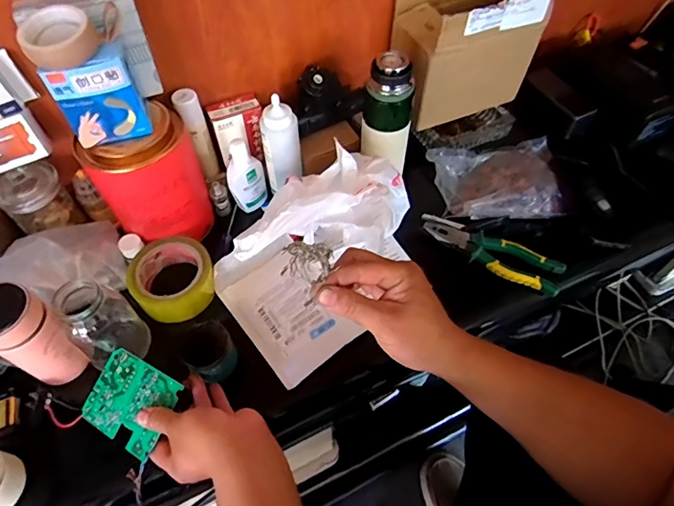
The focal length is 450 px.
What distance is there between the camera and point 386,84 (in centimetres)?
54.3

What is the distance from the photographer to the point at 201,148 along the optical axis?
628 mm

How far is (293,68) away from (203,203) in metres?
0.234

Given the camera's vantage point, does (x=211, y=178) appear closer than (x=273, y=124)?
No

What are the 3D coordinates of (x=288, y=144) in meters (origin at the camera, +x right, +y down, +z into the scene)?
(-0.066, -0.148, 0.614)

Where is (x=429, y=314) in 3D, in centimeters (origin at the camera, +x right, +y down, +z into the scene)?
(7.5, 5.0, 36.7)

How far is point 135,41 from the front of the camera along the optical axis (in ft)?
1.625

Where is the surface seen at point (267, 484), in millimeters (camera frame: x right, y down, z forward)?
(-57, 190, 370)

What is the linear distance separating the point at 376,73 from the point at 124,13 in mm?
281

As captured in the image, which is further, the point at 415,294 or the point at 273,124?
the point at 273,124

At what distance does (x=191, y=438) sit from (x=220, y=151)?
407 millimetres

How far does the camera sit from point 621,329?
904 mm

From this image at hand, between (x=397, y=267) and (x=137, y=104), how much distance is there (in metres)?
0.330

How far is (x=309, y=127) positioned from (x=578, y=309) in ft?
2.173

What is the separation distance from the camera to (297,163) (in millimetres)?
641

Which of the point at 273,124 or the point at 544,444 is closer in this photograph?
the point at 544,444

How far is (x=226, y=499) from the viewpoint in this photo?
36.5cm

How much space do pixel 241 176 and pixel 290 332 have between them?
0.230 metres

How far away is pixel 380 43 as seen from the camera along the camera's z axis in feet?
2.204

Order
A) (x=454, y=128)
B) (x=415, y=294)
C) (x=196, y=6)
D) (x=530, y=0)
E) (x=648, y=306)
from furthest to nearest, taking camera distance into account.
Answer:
(x=648, y=306) → (x=454, y=128) → (x=530, y=0) → (x=196, y=6) → (x=415, y=294)

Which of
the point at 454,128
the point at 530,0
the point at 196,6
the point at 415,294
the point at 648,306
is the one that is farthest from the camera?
the point at 648,306

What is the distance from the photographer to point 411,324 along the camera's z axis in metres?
0.356

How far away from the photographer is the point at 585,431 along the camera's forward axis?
36.9 centimetres
